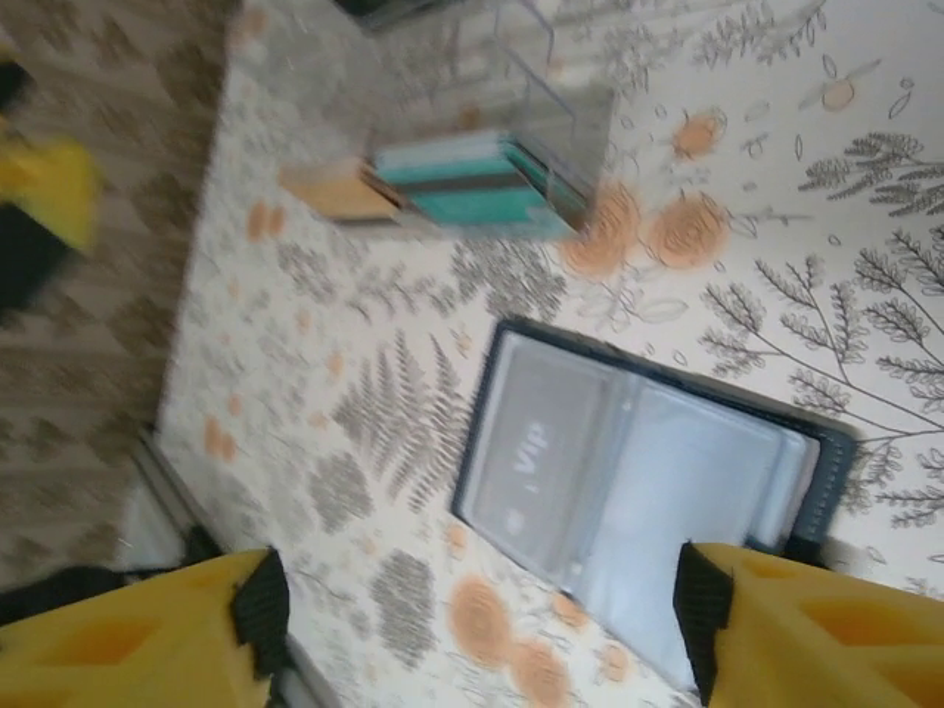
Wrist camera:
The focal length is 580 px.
Q: The length of the grey card near x=543, y=469 is what? Use a full sentence.
A: Measured along its longest side, the grey card near x=543, y=469 is about 95 millimeters.
Q: Of the grey card near x=543, y=469 and the orange-tan card near x=332, y=189, which lies nearer to the camera? Use a full sentence.
A: In the comparison between the grey card near x=543, y=469 and the orange-tan card near x=332, y=189, the closer to the camera is the grey card.
